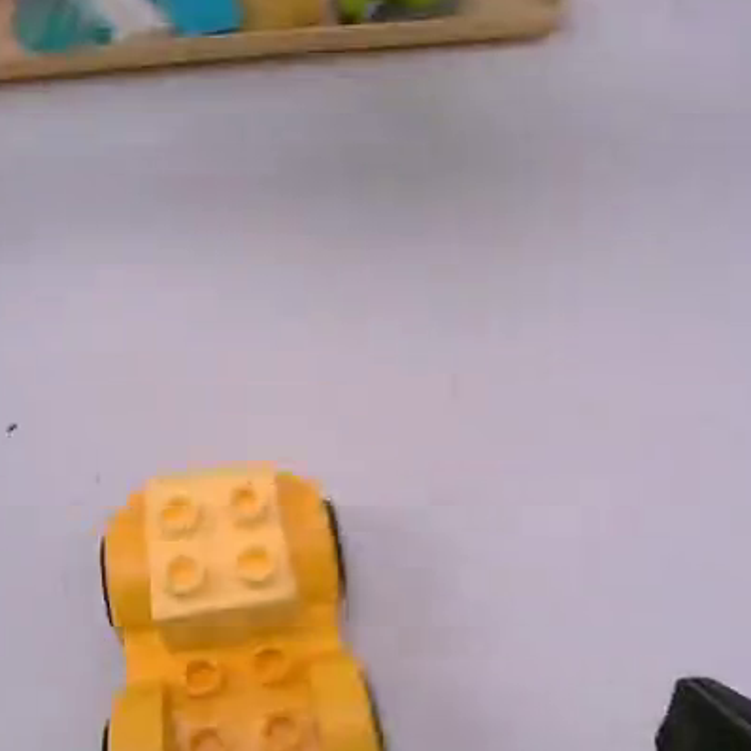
[request] If the yellow vehicle were slid straight up to the top edge of the photo, would it still be in the left half?
[reply] Yes
[request] Which direction of camera yaw, left or right, would bring the yellow vehicle closer to the middle of the image?
[reply] Left
